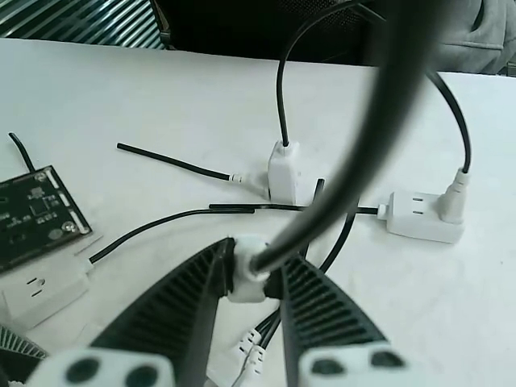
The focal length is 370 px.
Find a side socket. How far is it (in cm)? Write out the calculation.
Location: (415, 216)
Endpoints: (418, 239), (424, 194)
Size in the image = √((424 − 418)² + (239 − 194)²) = 45 px
True size ≈ 3.2 cm
Distance from the camera = focal length × true size ÷ size in the image = 370 × 3.2 ÷ 45 = 26.3 cm
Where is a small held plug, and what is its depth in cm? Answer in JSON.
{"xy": [246, 270], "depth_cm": 12.2}
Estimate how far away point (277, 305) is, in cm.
24.2
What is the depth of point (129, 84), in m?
0.441
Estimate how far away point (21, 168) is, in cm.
37.1
